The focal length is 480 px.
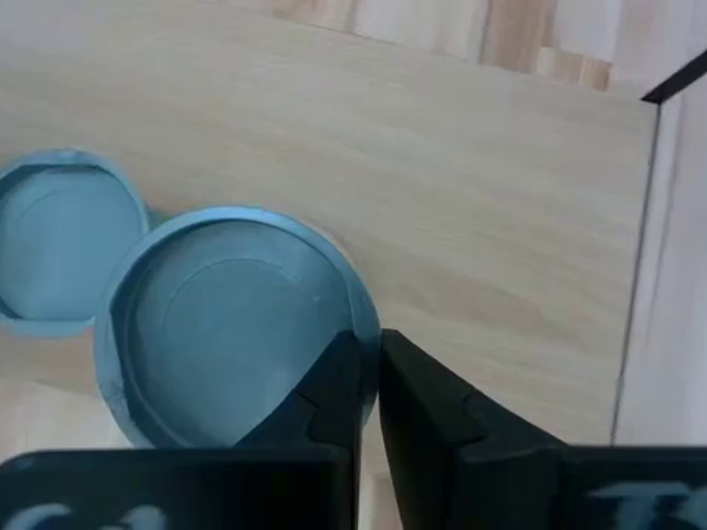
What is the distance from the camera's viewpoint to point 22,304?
15.0cm

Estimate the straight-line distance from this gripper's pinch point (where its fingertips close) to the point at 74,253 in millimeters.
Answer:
109

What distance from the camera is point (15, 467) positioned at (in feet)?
0.111

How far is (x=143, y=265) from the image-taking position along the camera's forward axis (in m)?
0.102

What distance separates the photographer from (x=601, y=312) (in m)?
0.218

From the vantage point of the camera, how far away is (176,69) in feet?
0.731

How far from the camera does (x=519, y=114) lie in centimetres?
23.1

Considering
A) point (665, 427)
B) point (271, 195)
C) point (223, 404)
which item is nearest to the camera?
point (223, 404)

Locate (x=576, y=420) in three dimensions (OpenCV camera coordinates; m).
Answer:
(0.096, 0.067, 0.211)

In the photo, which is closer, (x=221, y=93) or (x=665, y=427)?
(x=221, y=93)

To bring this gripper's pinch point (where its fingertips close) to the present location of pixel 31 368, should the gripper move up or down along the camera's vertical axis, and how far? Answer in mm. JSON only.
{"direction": "down", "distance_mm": 25}

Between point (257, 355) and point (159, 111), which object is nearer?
point (257, 355)

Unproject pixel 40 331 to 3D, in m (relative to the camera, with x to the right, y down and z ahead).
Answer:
(-0.101, 0.022, 0.147)

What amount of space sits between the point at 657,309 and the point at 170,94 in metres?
0.275

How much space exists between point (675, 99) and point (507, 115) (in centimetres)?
13.0

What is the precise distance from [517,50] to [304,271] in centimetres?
24.6

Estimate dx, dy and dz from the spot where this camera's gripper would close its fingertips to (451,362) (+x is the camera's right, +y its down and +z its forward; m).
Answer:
(0.039, 0.023, 0.102)

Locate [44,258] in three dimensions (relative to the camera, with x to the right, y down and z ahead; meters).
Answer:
(-0.103, -0.002, 0.153)

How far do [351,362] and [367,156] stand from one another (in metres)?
0.152

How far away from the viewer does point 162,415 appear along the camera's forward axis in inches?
4.04

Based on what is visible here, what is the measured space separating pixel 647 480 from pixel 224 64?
0.235 metres

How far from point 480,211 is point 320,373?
0.526ft

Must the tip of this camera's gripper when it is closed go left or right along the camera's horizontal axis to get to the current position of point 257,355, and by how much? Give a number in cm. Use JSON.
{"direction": "left", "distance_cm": 2.5}

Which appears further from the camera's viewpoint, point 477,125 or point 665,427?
point 665,427

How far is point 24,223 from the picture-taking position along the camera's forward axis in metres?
0.153

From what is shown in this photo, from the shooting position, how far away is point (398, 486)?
0.281ft

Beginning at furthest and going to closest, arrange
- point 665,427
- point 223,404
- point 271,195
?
point 665,427
point 271,195
point 223,404
